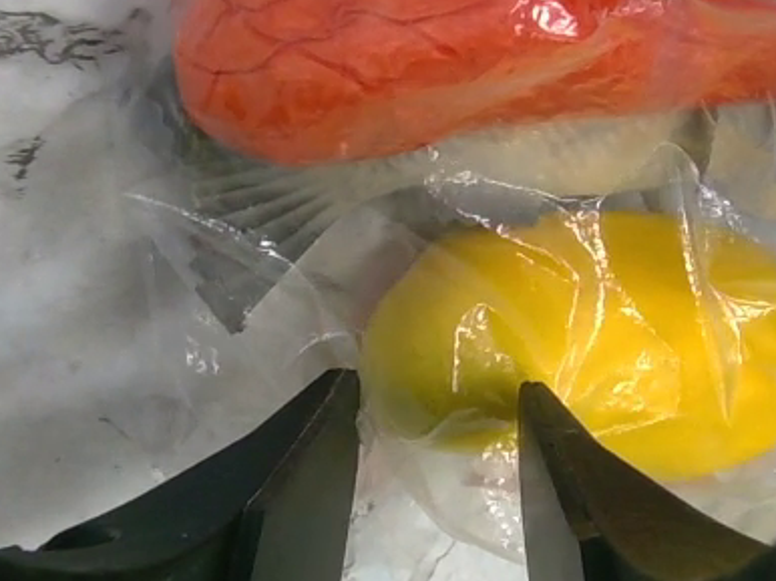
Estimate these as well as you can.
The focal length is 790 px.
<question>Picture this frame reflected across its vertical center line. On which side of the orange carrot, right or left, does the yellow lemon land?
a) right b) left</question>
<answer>b</answer>
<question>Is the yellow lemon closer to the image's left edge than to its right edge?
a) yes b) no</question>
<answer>b</answer>
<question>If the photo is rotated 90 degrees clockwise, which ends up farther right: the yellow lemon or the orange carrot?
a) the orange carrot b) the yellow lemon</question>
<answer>a</answer>
